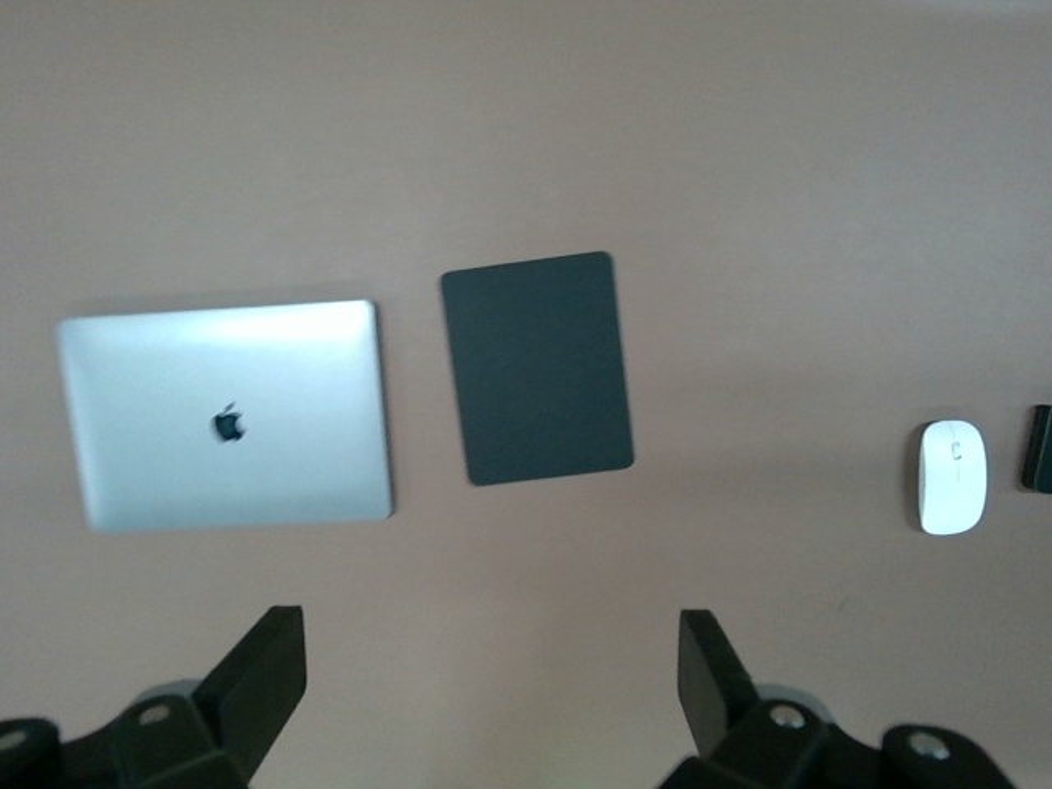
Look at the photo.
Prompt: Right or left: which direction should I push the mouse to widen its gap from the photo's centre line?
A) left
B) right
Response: B)

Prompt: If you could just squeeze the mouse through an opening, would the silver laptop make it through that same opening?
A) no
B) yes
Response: A)

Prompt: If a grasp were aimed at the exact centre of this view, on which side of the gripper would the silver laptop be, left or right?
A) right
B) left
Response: B)

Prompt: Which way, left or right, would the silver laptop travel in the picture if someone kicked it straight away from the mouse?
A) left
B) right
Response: A)

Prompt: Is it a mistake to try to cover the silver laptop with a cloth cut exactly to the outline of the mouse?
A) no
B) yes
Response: B)

